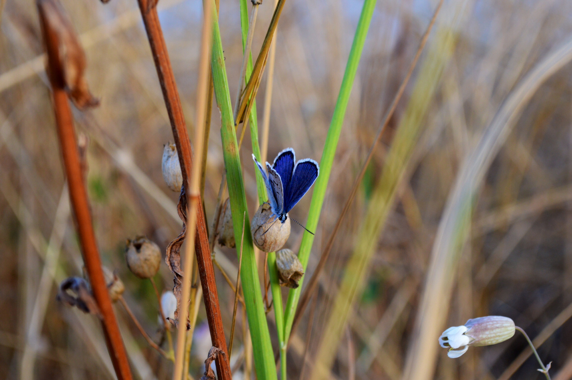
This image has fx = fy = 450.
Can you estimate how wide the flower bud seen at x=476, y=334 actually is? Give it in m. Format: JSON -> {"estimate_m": 0.007}
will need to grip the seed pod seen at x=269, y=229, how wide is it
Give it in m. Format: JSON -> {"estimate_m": 0.009}
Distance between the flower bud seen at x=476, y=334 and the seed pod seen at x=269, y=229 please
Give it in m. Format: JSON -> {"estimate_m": 0.064}
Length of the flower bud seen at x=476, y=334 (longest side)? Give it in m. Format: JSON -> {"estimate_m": 0.020}
